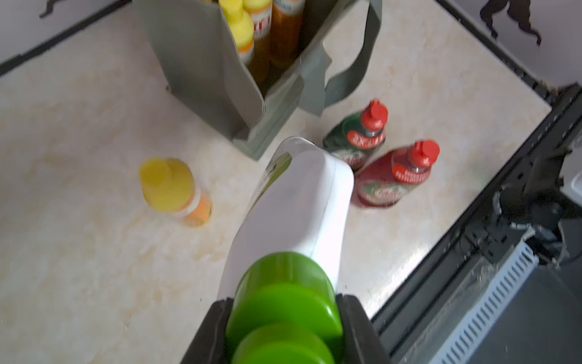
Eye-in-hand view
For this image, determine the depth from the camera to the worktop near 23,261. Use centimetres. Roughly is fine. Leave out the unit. 47
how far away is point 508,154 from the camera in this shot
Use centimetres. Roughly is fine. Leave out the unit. 61
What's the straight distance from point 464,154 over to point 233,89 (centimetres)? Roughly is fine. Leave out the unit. 46
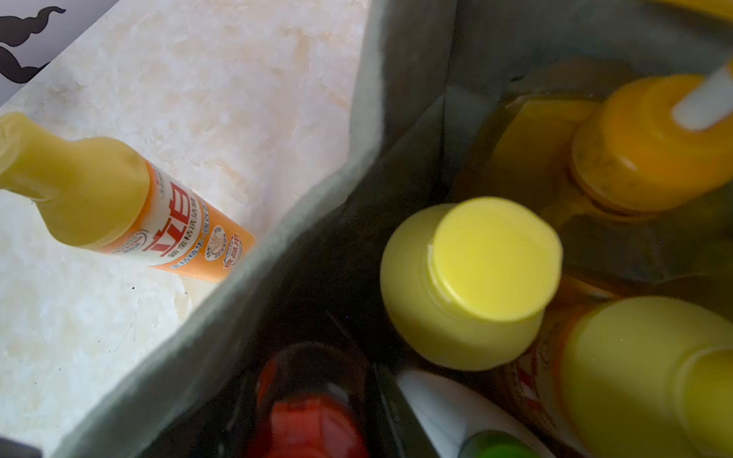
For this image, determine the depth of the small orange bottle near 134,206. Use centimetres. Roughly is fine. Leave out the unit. 15
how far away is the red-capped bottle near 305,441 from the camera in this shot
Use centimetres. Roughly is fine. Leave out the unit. 7
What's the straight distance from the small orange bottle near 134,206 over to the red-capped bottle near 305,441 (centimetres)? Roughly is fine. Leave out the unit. 14
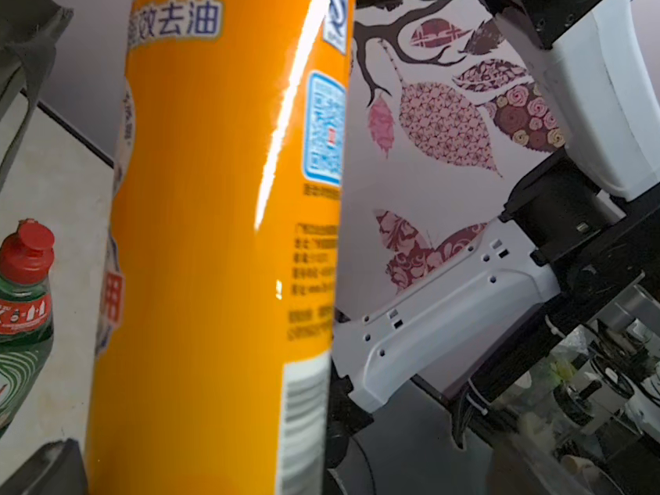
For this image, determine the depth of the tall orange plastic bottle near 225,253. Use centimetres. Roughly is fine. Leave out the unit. 9
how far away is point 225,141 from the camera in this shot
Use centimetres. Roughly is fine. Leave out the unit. 9
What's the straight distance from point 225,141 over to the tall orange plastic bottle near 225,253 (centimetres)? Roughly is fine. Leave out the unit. 2
